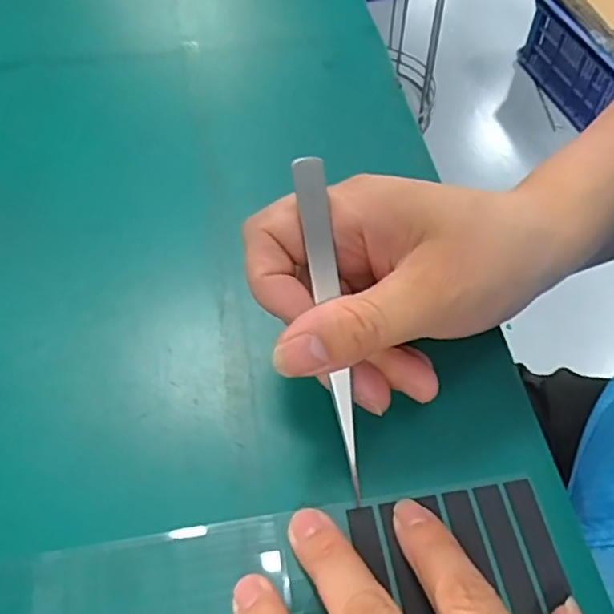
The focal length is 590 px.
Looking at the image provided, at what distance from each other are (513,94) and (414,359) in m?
1.469

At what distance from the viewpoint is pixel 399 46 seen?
4.742 feet

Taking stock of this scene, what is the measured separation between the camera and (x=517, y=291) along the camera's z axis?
0.207 metres

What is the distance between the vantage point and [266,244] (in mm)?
202

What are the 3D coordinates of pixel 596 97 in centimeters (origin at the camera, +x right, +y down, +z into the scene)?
(65.2, -47.2, 133.5)

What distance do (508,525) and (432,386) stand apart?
5.8 centimetres

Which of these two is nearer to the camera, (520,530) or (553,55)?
(520,530)

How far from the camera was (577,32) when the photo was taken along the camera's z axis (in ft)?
4.312

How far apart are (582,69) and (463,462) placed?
138.7 centimetres

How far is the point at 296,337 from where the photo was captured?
194 millimetres

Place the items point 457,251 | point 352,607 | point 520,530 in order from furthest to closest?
1. point 520,530
2. point 457,251
3. point 352,607

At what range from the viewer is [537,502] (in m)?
0.222

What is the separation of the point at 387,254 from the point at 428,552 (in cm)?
10.0

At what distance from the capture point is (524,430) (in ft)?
0.778

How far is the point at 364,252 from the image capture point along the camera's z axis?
0.209 metres

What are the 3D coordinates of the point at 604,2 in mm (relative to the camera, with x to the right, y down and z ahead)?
(741, -759, 1476)

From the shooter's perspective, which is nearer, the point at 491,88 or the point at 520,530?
the point at 520,530

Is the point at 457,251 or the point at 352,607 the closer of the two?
the point at 352,607

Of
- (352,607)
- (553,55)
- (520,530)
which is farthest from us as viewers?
(553,55)

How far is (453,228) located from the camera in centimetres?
19.8

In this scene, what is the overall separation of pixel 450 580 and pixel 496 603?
0.014 m

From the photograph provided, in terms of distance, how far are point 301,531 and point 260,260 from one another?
9.5cm

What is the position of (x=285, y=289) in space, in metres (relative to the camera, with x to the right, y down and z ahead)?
(-0.007, -0.006, 0.202)
